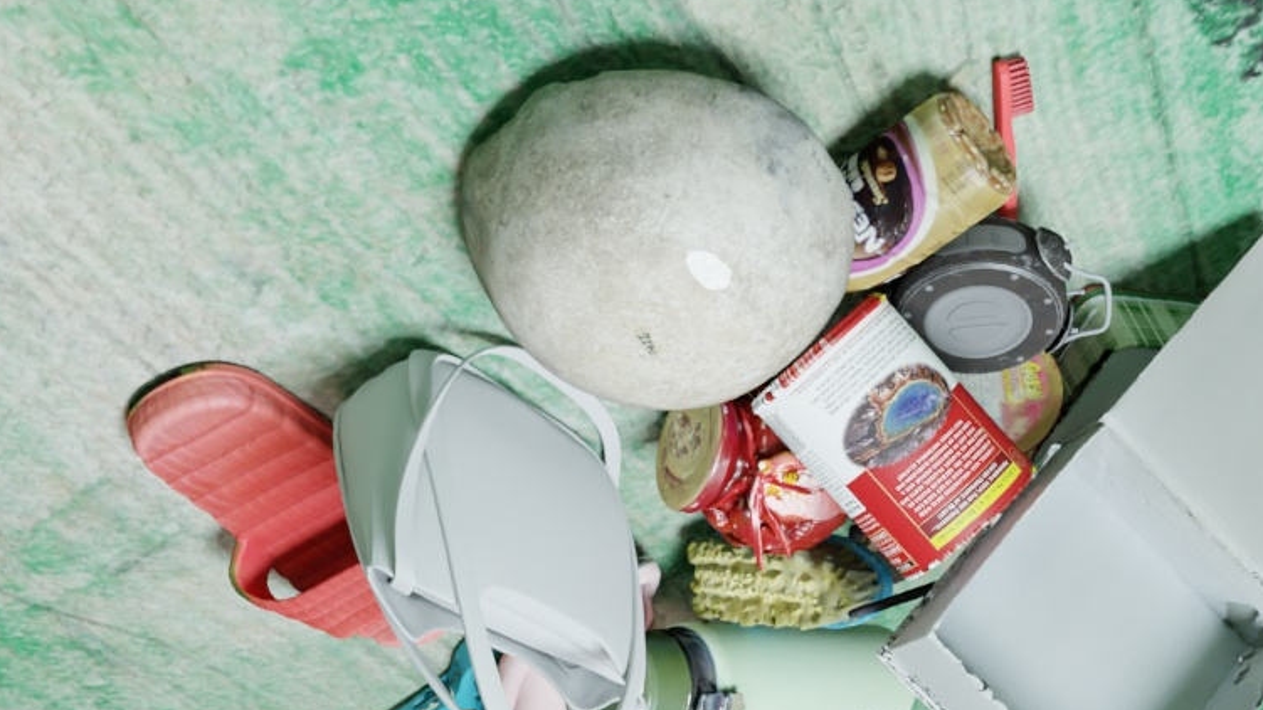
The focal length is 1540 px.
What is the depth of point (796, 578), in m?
0.879
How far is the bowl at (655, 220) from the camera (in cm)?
67.9
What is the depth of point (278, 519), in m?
0.775
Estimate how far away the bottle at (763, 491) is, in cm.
83.4
